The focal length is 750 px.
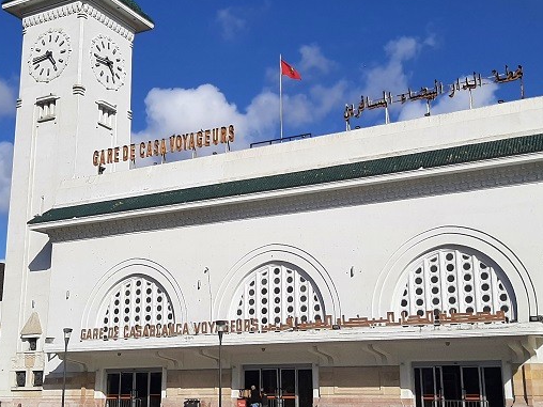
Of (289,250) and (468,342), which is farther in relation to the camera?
(289,250)

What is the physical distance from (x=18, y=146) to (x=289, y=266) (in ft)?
63.1

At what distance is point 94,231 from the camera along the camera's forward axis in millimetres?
36386

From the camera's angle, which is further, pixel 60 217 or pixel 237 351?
pixel 60 217

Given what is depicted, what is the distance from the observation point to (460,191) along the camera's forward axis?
28.5 meters

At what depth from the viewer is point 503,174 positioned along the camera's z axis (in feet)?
91.1

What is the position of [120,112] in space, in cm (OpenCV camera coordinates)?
(-881, -528, 4351)

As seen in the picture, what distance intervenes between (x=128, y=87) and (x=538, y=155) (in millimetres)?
26050

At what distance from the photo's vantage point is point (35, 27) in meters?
43.3

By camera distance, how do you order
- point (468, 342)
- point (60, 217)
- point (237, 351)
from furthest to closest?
point (60, 217), point (237, 351), point (468, 342)

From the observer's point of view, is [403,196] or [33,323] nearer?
[403,196]

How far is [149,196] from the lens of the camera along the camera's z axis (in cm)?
3544

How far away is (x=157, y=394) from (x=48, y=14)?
22902 millimetres

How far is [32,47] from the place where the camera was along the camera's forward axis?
42.8m

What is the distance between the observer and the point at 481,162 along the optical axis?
1076 inches

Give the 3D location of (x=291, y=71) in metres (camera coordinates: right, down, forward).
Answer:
(0.93, -6.28, 35.81)

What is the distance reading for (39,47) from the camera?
42628 millimetres

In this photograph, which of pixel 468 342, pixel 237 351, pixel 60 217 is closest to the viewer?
pixel 468 342

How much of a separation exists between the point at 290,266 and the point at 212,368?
5.68 m

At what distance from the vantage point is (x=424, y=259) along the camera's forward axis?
28.7m

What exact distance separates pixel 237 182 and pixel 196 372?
8.59m

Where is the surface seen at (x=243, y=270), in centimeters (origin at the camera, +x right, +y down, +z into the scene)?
(-122, 289, 3206)

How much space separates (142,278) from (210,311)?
14.2 ft
